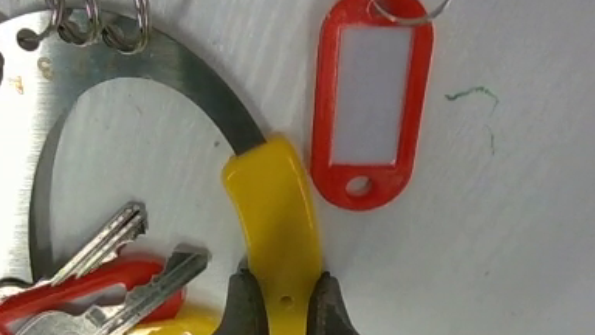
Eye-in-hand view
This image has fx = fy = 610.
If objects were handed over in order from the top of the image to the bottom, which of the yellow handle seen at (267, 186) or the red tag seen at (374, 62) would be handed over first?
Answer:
The red tag
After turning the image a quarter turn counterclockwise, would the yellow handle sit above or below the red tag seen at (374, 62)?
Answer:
Below
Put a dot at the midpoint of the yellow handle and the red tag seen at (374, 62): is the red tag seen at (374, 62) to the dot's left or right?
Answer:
Right
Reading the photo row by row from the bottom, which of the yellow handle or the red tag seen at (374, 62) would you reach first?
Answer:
The yellow handle
